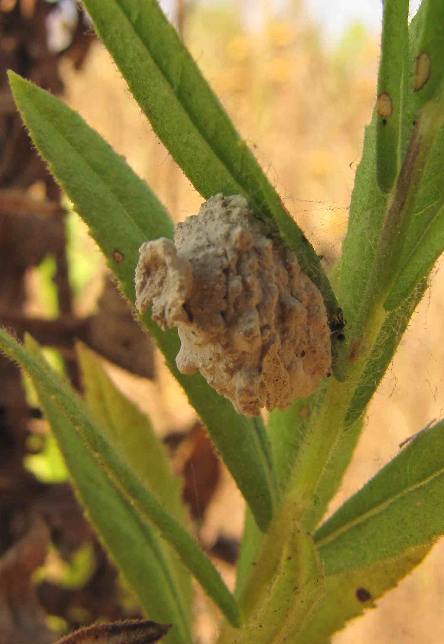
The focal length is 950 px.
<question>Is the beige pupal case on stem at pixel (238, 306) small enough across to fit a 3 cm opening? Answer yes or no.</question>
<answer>yes</answer>
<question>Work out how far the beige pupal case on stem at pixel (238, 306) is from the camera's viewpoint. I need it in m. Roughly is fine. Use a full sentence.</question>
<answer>Looking through the camera, the beige pupal case on stem at pixel (238, 306) is about 0.06 m away.</answer>
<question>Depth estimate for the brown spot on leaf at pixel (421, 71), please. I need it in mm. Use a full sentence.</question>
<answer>Relative to the camera, the brown spot on leaf at pixel (421, 71) sits at a depth of 57 mm.</answer>
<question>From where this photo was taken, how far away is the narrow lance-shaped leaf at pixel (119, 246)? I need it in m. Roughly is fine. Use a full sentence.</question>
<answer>The camera is separated from the narrow lance-shaped leaf at pixel (119, 246) by 0.07 m.</answer>
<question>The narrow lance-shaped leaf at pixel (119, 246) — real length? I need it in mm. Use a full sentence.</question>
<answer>A ruler laid along the narrow lance-shaped leaf at pixel (119, 246) would read about 39 mm.</answer>
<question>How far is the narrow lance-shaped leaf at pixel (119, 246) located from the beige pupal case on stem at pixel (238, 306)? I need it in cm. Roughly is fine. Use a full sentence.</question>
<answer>From the narrow lance-shaped leaf at pixel (119, 246) to the beige pupal case on stem at pixel (238, 306) it is 2 cm.</answer>
